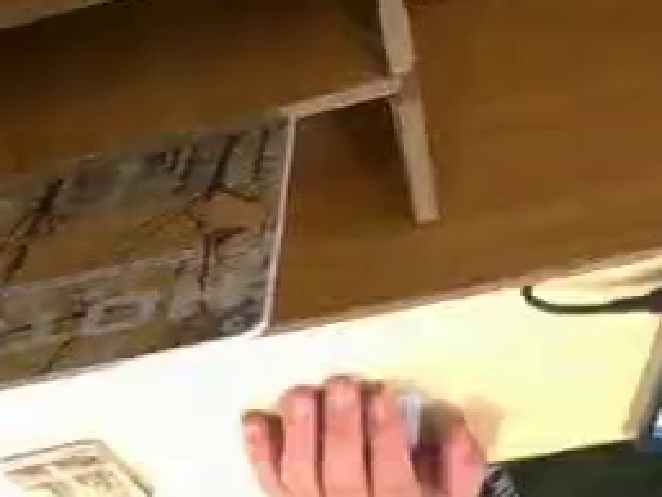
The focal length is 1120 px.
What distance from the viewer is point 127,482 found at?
0.58 meters

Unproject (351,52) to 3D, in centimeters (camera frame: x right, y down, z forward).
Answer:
(0.2, -2.9, 17.4)

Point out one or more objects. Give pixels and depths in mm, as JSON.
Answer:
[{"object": "card", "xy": [83, 261], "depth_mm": 145}]

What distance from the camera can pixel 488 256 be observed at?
0.599 feet

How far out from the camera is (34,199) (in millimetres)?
168

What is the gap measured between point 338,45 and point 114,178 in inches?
1.57

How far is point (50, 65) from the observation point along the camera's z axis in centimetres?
18.5

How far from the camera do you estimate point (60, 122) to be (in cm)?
17.7

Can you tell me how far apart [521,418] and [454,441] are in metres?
0.04

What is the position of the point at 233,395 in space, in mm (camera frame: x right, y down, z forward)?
(-46, 69, 512)

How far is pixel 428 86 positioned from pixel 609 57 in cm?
3.0

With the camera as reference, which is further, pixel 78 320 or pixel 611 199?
pixel 611 199

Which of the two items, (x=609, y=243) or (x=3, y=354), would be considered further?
(x=609, y=243)

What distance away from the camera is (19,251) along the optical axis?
0.15 meters

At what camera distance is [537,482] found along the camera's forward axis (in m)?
0.89

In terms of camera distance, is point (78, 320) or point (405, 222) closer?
point (78, 320)

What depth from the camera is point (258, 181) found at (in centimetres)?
15.4

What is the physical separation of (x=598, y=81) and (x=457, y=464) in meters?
0.39
